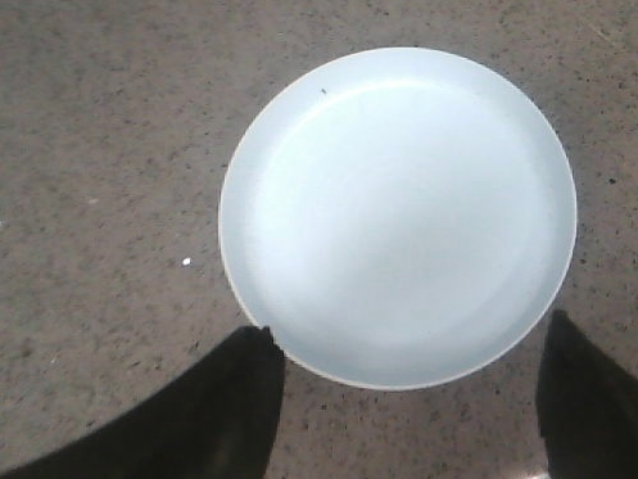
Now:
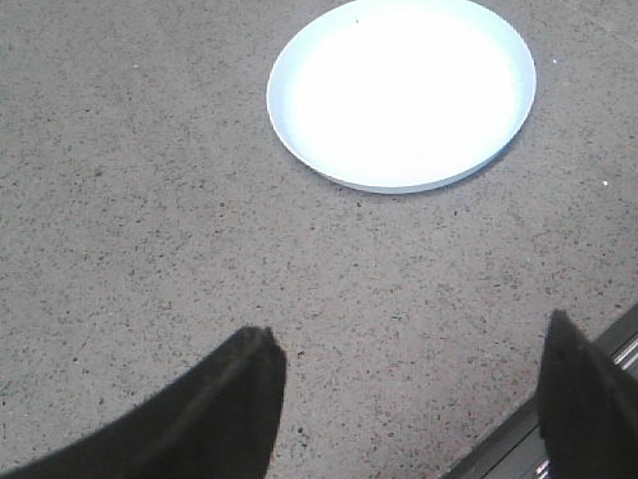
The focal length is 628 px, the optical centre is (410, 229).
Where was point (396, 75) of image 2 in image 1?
[386, 179]
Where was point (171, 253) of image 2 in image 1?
hidden
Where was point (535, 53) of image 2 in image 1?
[568, 129]
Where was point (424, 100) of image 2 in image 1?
[428, 222]
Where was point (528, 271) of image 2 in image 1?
out of view
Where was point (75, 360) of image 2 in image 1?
out of view
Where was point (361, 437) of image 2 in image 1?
out of view
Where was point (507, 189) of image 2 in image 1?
hidden
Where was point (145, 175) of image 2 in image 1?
[81, 357]
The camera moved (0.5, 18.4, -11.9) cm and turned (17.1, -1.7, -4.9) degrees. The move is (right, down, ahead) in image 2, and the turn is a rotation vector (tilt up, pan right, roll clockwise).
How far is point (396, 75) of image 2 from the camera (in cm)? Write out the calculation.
Same point in image 1: (386, 179)
Lens distortion: small
With the camera's turn undone = (386, 179) rotated by (-17.1, 1.7, 4.9) degrees = (401, 367)
Disparity in y = 367 - 75 = 292 px
Pixels from centre = 367 - 229 = 138 px
Depth = (focal length * move down - pixels from centre * move ahead) / disparity = (628 * 18.4 - 138 * (-11.9)) / 292 = (11555.2 - (-1642.2)) / 292 = 13197.4 / 292 = 45.2 cm
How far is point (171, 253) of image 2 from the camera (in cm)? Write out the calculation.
Same point in image 1: hidden, so can't triangulate
Estimated depth: about 38.7 cm
